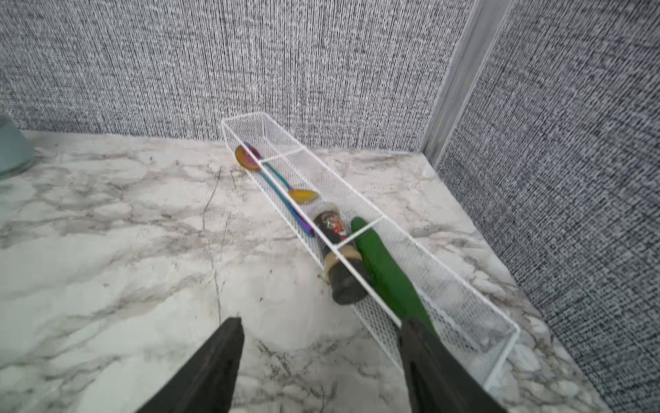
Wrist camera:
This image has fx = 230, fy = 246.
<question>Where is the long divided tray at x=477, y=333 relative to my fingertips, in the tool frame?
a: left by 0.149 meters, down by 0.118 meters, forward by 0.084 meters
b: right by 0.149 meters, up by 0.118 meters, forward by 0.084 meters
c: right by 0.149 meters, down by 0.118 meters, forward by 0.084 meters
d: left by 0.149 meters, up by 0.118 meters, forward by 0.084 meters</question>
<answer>c</answer>
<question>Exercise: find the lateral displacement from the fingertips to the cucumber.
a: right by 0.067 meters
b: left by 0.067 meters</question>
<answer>a</answer>
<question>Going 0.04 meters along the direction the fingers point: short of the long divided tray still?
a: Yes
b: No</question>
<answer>a</answer>
